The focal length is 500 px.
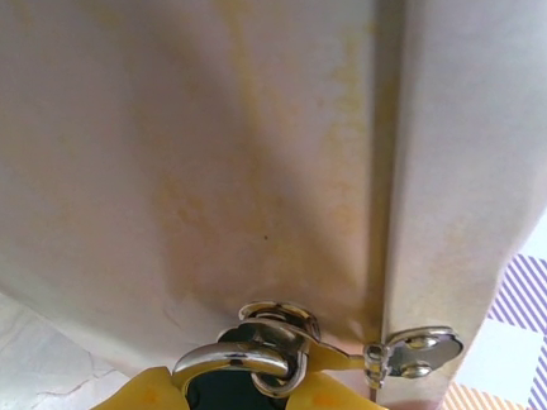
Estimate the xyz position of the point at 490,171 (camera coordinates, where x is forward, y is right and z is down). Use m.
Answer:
(0.052, 0.022, -0.003)

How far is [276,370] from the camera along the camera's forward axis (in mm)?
78

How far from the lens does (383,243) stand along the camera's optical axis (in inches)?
2.46

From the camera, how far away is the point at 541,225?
25.33 inches

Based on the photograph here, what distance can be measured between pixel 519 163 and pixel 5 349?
6.52 inches

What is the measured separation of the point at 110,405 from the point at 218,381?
18 mm

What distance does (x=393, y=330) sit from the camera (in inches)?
3.04

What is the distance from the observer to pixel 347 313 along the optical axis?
7.6 centimetres

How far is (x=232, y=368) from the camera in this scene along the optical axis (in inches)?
3.15

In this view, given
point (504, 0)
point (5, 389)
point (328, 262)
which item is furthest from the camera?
point (5, 389)

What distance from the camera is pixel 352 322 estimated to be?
0.254ft

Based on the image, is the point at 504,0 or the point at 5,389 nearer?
the point at 504,0

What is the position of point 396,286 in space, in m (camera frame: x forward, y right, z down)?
(0.068, 0.017, 0.011)

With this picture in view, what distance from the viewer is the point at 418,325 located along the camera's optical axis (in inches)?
3.00

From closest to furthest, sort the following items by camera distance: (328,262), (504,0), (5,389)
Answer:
1. (504,0)
2. (328,262)
3. (5,389)

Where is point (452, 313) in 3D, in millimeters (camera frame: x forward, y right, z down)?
(73, 26, 16)

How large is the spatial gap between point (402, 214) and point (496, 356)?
2.126 ft

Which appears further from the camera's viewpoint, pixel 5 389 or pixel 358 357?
pixel 5 389

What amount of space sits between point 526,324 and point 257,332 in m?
0.637

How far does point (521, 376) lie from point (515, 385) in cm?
1.2

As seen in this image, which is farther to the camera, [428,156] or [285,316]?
[285,316]

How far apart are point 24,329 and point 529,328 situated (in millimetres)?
613

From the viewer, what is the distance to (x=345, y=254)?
0.066 metres
